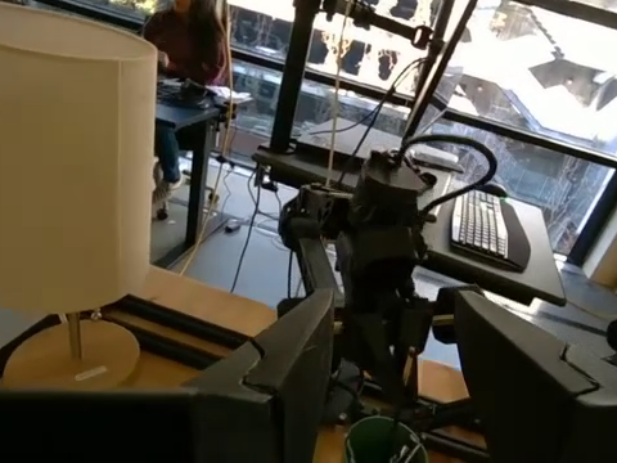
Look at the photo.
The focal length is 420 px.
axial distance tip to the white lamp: 227 mm
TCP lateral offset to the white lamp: left: 250 mm
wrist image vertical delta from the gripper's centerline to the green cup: down: 296 mm
